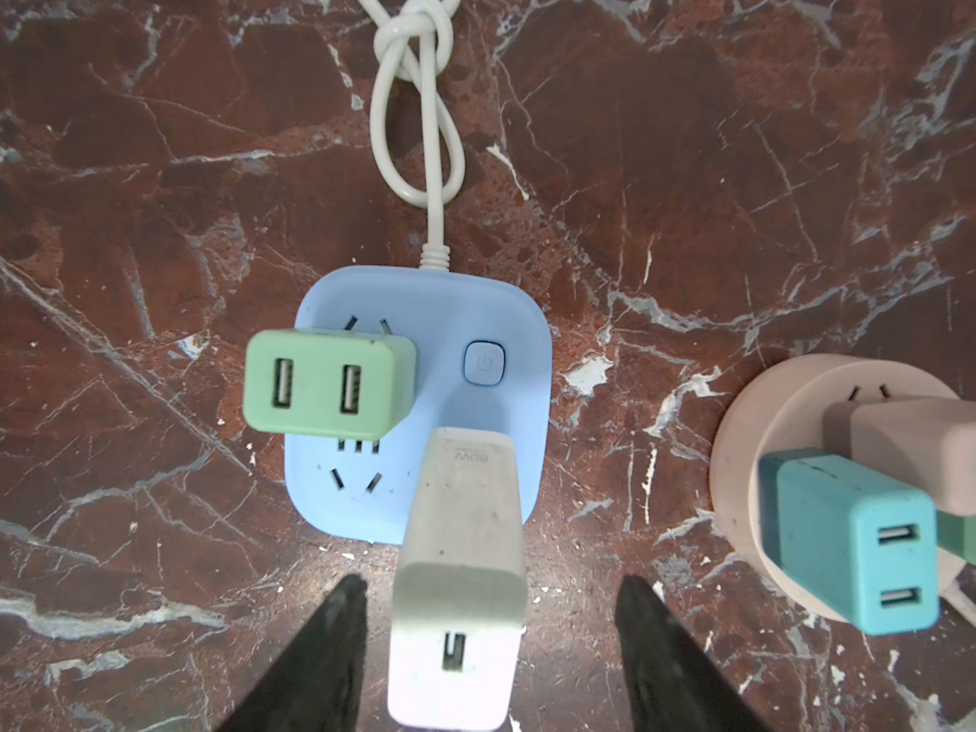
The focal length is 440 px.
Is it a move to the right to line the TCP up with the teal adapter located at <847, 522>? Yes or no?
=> Yes
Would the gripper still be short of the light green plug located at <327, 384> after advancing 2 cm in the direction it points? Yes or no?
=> Yes
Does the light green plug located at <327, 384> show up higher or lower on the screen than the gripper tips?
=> Higher
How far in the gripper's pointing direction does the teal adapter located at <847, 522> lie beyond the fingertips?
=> 3.2 cm
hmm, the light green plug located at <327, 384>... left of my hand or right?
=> Left
